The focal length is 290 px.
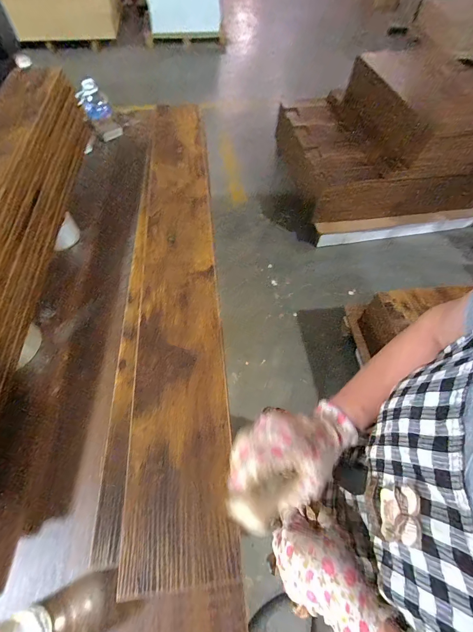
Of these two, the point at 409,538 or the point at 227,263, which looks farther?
the point at 227,263

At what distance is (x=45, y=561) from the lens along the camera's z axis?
388 millimetres

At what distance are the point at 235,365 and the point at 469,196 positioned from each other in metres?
1.52

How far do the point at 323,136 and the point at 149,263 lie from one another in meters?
1.38

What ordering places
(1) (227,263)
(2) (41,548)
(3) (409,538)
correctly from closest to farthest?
(3) (409,538)
(2) (41,548)
(1) (227,263)

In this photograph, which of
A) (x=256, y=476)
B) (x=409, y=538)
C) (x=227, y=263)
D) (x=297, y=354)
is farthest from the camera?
(x=227, y=263)

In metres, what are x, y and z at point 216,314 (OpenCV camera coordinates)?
(-0.030, -0.002, 0.445)

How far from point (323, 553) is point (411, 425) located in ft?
0.57

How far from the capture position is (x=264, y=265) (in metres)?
1.77

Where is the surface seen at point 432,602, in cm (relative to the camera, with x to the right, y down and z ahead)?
(14.1, 20.5, 20.9)

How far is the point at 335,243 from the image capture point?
5.678 feet

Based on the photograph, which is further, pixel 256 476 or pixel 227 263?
pixel 227 263

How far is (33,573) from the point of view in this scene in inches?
15.00

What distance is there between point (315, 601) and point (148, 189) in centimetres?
68.9

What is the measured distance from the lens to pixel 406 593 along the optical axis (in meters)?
0.23

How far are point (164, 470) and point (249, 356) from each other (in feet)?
3.54

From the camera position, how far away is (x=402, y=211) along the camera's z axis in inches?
63.03

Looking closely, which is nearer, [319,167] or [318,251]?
[319,167]

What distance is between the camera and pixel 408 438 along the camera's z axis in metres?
0.26

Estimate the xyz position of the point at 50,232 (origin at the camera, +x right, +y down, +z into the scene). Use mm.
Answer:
(-381, -171, 596)

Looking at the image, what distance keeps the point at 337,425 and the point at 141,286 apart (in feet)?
1.13

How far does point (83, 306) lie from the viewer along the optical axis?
634 millimetres

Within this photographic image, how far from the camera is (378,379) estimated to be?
0.39 metres
